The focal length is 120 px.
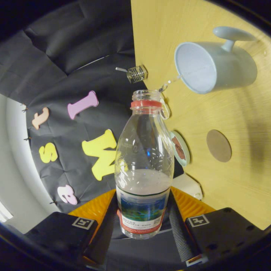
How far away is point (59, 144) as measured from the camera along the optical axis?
0.93m

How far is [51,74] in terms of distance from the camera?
83.2 cm

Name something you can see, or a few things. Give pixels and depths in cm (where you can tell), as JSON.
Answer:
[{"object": "small metal clip", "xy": [137, 74], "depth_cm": 59.5}, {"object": "thin clear stream", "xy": [173, 81]}, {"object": "pale blue-grey cup", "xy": [216, 66], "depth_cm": 9.1}, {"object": "round brown coaster", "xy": [218, 146], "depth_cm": 31.0}, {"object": "small round lid-like disc", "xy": [181, 148], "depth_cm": 57.3}, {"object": "clear plastic bottle", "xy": [144, 150]}]

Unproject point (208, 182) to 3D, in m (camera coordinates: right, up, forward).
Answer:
(0.332, -0.242, 0.449)

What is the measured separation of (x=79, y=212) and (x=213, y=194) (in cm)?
58.6

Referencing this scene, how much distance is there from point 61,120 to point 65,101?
0.639 ft

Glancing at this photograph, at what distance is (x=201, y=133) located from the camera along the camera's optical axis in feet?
1.28

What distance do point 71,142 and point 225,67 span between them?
1.05 metres

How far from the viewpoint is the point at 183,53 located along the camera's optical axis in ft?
0.41

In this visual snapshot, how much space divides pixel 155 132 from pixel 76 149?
3.144ft

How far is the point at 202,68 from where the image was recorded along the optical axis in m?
0.12

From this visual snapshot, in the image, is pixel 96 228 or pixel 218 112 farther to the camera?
pixel 218 112

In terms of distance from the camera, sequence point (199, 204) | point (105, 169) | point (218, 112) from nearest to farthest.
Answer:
point (199, 204) → point (218, 112) → point (105, 169)

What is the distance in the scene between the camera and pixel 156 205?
9.6cm

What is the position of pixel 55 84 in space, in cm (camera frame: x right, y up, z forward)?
(-80.7, 59.3, 95.3)

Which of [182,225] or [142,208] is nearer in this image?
[182,225]

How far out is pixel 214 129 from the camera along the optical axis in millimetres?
307

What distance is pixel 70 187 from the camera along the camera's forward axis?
2.994 ft
